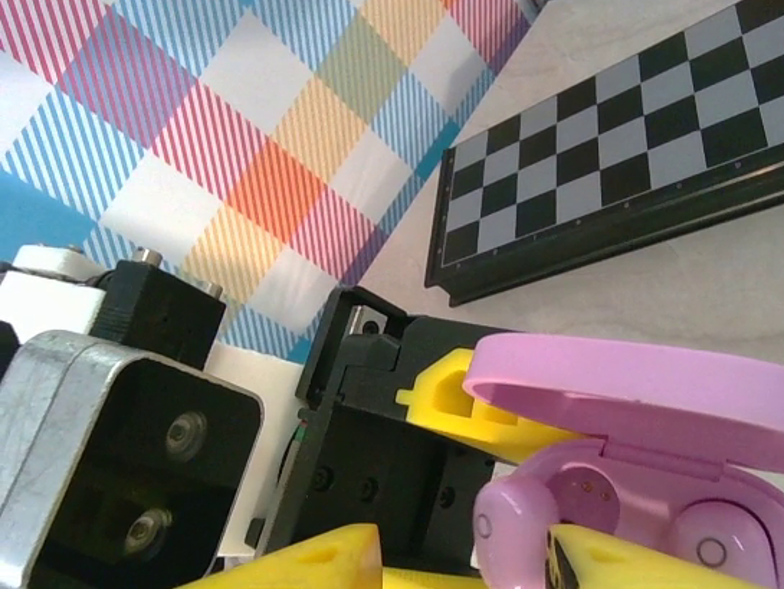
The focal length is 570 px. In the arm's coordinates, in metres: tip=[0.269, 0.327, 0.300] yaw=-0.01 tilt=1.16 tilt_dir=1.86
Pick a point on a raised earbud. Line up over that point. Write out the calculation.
Raised earbud: at (521, 524)
Going straight down, the gripper lands at: (498, 566)
Offset right in the image: about 0.006 m
Offset up in the image: about 0.006 m
Image right, in the arm's axes = (cos(yaw), sin(yaw)) = (cos(-0.01), sin(-0.01)) = (1.000, -0.010)
Image up, in the arm's axes = (-sin(yaw), cos(yaw)) = (0.010, 1.000)
Move = offset right * image right + offset up * image up = 0.006 * (1.000, -0.010) + 0.006 * (0.010, 1.000) = (0.006, 0.006) m
New position = tip + move = (0.269, 0.327) + (0.006, 0.006) = (0.275, 0.333) m
Distance to move = sqrt(0.006^2 + 0.006^2) = 0.008 m
Already lined up (within 0.02 m)? 0.008 < 0.02, so yes
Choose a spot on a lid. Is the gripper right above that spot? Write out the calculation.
Lid: at (675, 403)
Going straight down, the gripper lands at: (498, 566)
Offset right in the image: about 0.042 m
Offset up in the image: about 0.008 m
Image right, in the arm's axes = (cos(yaw), sin(yaw)) = (cos(-0.01), sin(-0.01)) = (1.000, -0.010)
Image up, in the arm's axes = (-sin(yaw), cos(yaw)) = (0.010, 1.000)
Move = offset right * image right + offset up * image up = 0.042 * (1.000, -0.010) + 0.008 * (0.010, 1.000) = (0.042, 0.008) m
New position = tip + move = (0.269, 0.327) + (0.042, 0.008) = (0.311, 0.335) m
Distance to move = sqrt(0.042^2 + 0.008^2) = 0.043 m
Lined up (within 0.02 m)? 0.043 >= 0.02, so no
